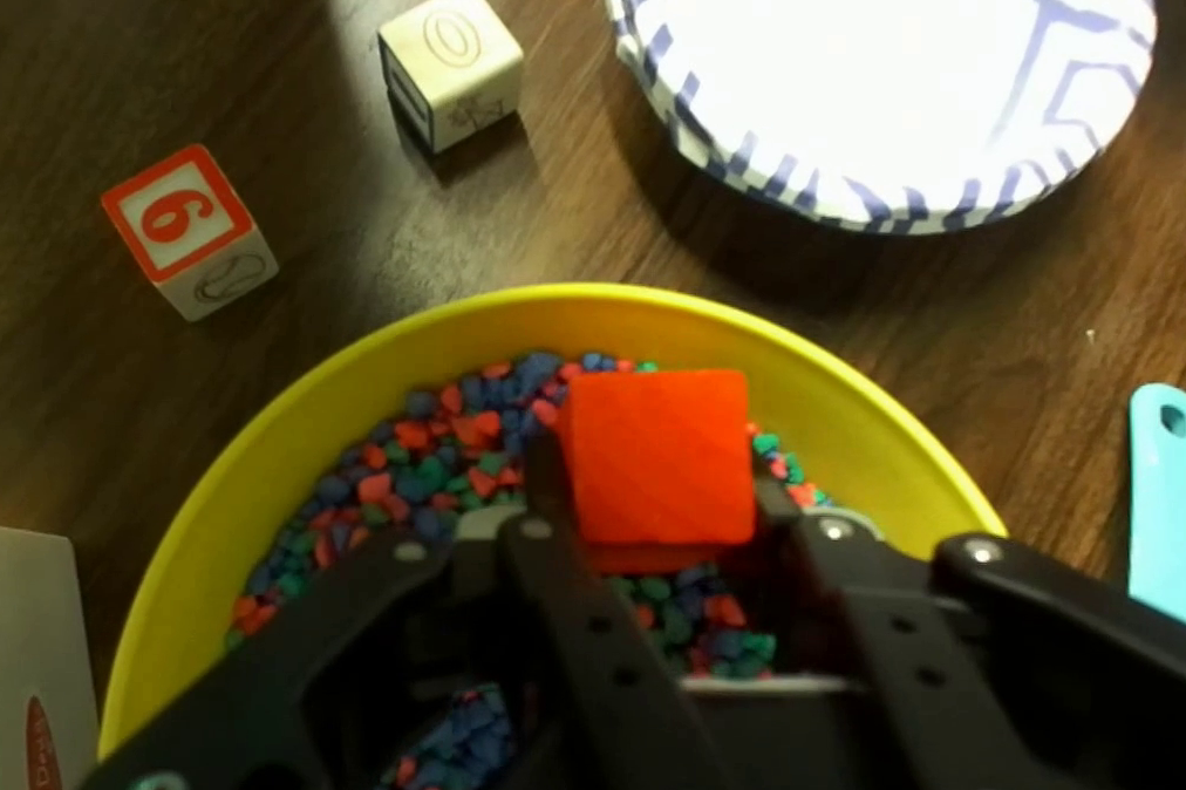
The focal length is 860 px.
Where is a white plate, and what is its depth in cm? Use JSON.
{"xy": [893, 84], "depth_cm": 25.9}
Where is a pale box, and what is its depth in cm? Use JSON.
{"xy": [9, 635], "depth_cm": 18.9}
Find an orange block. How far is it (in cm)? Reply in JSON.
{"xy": [659, 449], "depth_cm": 14.4}
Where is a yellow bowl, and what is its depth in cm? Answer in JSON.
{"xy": [613, 306], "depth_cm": 17.5}
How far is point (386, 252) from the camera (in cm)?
25.3
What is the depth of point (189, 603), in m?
0.165
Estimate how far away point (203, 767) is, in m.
0.083
